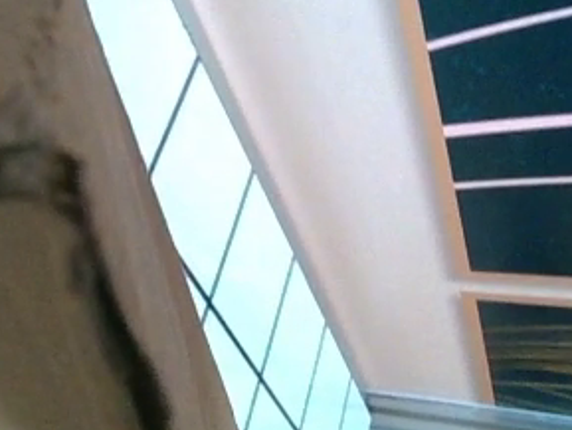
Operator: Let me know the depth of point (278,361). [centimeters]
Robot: 55.8 centimetres
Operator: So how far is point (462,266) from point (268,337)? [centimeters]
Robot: 17.4 centimetres
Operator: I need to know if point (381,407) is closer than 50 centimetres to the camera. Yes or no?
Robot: no
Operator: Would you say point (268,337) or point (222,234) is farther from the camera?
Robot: point (268,337)
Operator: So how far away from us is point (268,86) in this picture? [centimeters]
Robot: 48.8 centimetres
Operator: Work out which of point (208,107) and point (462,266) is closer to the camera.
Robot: point (208,107)
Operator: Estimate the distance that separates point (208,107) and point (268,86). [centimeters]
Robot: 5.9 centimetres
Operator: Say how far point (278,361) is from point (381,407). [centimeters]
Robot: 33.3 centimetres
